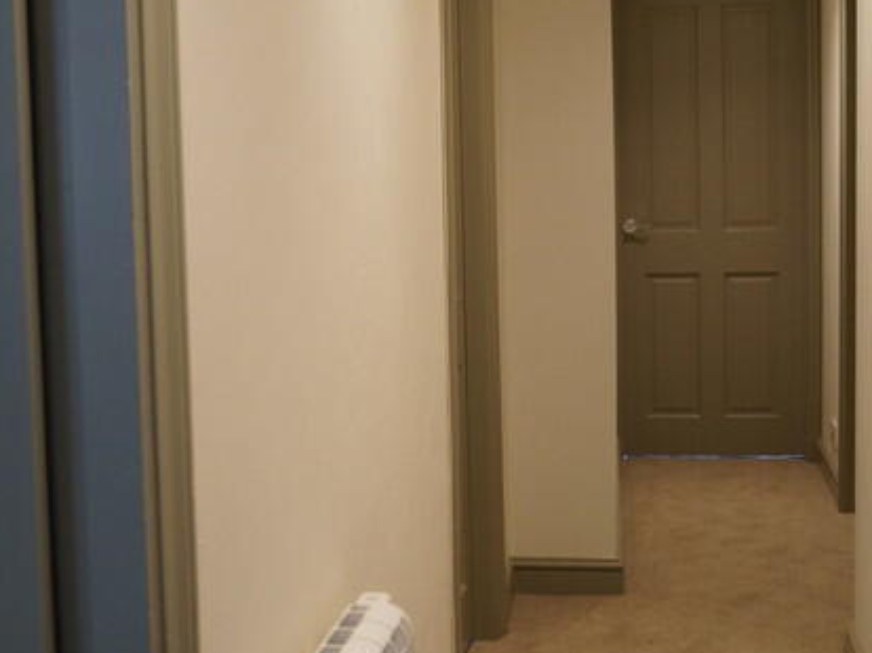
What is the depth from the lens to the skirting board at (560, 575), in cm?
476.8
